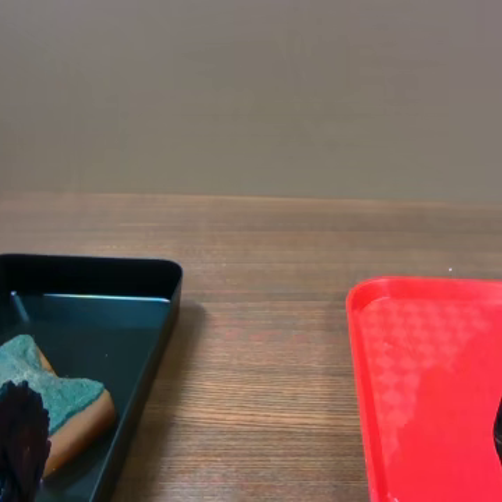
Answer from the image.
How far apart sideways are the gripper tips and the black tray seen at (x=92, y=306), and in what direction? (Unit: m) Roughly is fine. Roughly 0.16 metres to the left.
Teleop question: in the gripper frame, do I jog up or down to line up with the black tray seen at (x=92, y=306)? The gripper should go down.
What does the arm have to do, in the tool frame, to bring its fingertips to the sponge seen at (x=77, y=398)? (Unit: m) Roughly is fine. Shift 0.12 metres to the left, 0.12 metres down and 0.13 metres forward.
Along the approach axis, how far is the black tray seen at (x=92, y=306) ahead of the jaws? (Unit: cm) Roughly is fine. That'd be 26 centimetres.
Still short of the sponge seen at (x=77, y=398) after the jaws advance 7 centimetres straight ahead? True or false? True
